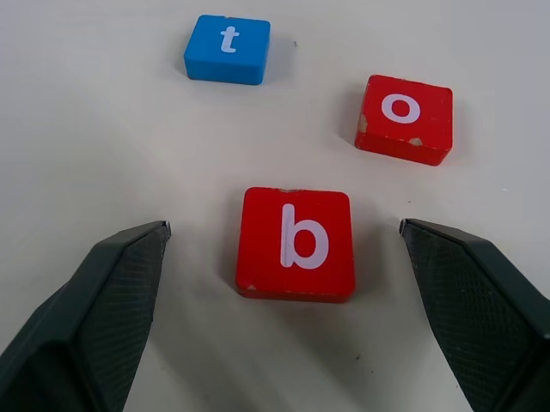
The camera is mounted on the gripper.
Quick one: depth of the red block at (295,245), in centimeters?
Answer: That's 9.2 centimeters.
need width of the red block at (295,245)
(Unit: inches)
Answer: roughly 1.2 inches
